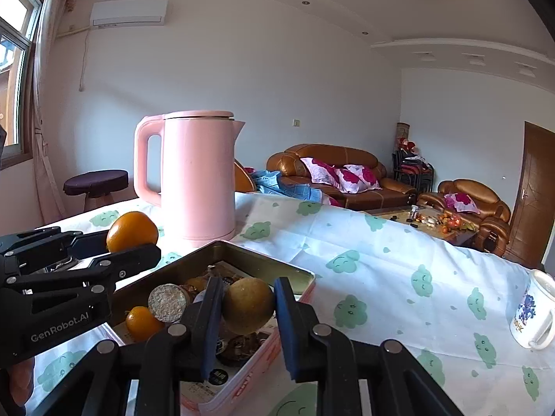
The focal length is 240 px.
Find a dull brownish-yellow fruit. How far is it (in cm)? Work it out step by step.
Position in the image: (248, 299)
Edge pixels: (233, 282), (260, 327)
Apparent span = √((260 - 233)² + (327 - 282)²) = 52 px
Physical span ≈ 2.5 cm
Distance from the camera = focal length · physical span / apparent span = 240 · 2.5 / 52 = 11.5 cm
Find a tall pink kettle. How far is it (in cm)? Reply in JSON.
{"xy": [197, 199], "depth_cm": 38.5}
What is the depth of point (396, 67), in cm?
321.9
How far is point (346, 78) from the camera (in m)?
2.893
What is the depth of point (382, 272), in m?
0.342
